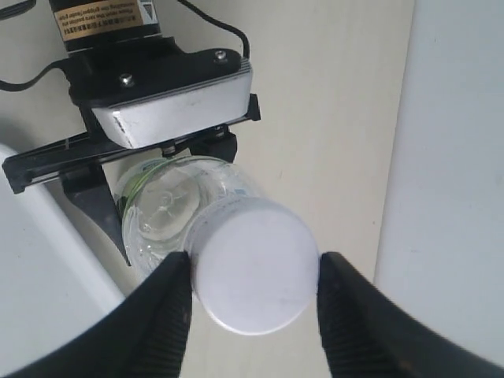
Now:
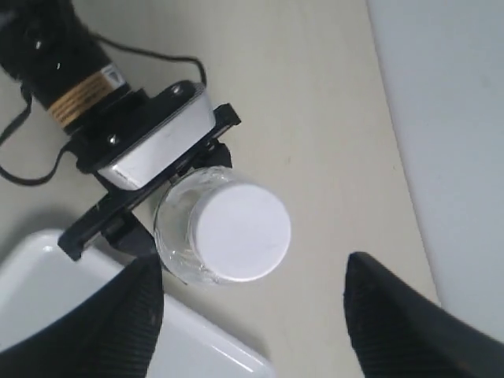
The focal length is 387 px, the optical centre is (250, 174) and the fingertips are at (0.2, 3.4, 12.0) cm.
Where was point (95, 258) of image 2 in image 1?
[40, 199]
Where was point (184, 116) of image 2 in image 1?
[220, 89]
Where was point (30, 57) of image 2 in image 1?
out of view
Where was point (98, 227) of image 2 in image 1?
[57, 166]
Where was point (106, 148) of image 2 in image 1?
[115, 87]
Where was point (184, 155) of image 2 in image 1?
[194, 133]
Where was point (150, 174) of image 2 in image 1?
[152, 138]
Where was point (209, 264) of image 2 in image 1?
[207, 303]
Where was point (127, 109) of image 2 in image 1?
[151, 53]
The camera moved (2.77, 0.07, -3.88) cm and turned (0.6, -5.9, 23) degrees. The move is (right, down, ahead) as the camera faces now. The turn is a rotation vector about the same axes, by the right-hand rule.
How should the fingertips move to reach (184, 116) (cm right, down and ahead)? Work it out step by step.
In image 1: (220, 89)
Lens distortion: small
With the camera's turn undone = (220, 89) rotated by (-0.6, 5.9, -23) degrees = (229, 104)
Parallax in x = 229 - 184 = 45 px
Pixels from centre = 229 - 250 = -21 px
Depth = (focal length * move right - pixels from centre * move ahead) / parallax = (387 * 2.77 - (-21) * (-3.88)) / 45 = (1071.99 - 81.48) / 45 = 990.51 / 45 = 22.0 cm
Right of the camera = (x - centre x) * depth / focal length = (184 - 250) * 22.0 / 387 = -3.8 cm
Down from the camera = (y - centre y) * depth / focal length = (116 - 174) * 22.0 / 387 = -3.3 cm
Offset = (right, down, depth) - fingertips = (-3.8, -3.3, 22.0) - (0.2, 3.4, 12.0) = (-4.0, -6.7, 10.0) cm
Between the fingers? no
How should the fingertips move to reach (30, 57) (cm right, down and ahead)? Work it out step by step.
In image 1: out of view, so can't triangulate
Depth: about 24.8 cm
Right of the camera: about -13.9 cm
Down from the camera: about -7.4 cm
Offset = (right, down, depth) - fingertips = (-13.9, -7.4, 24.8) - (0.2, 3.4, 12.0) = (-14.1, -10.8, 12.8) cm
Between the fingers? no
